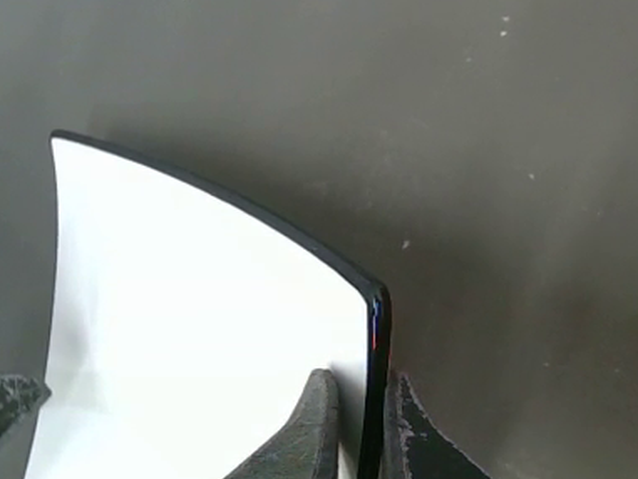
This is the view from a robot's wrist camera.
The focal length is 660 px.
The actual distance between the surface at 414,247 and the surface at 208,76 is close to 12 centimetres.
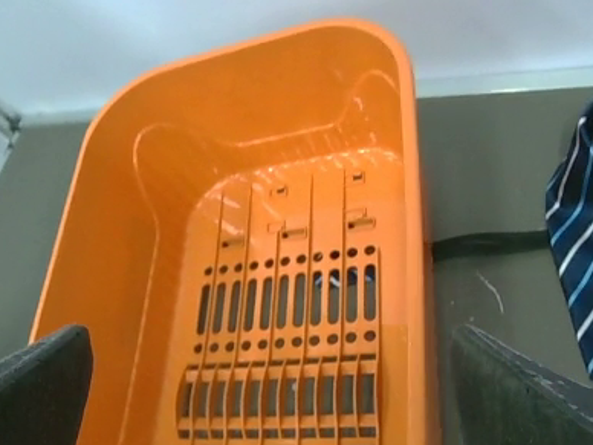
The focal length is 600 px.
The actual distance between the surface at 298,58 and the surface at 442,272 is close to 21 centimetres.
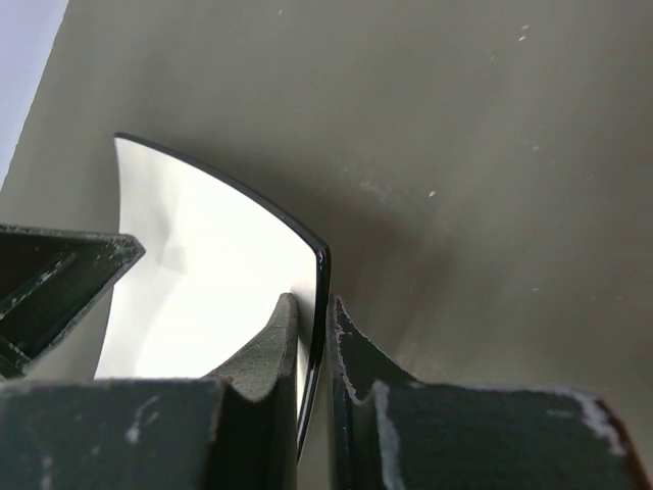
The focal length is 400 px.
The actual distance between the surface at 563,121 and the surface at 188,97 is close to 23 centimetres.
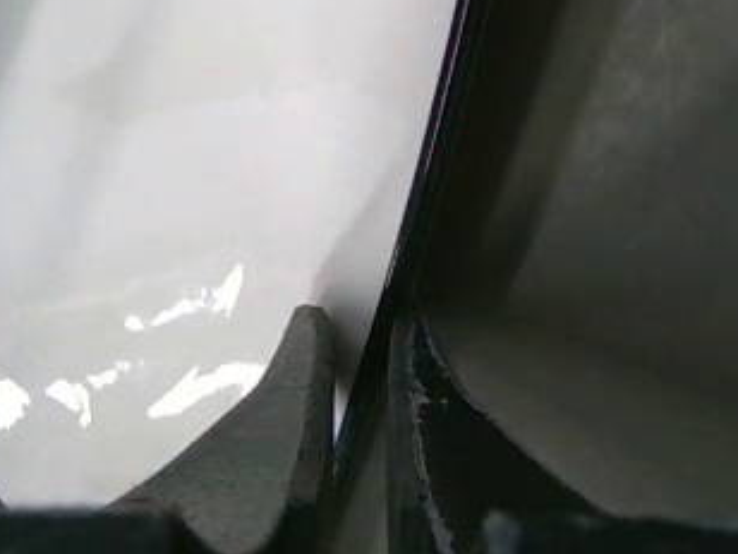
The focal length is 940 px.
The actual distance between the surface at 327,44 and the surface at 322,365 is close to 5 centimetres.
